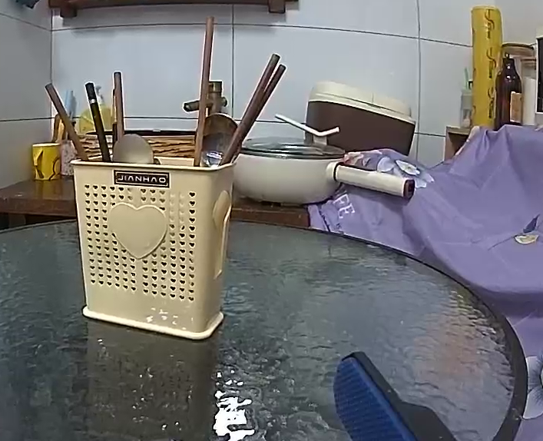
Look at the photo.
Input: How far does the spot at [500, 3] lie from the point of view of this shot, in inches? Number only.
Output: 52.5
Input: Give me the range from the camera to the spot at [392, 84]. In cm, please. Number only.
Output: 143.0
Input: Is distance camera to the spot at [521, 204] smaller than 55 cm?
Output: No.
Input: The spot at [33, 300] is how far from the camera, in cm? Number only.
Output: 46.7
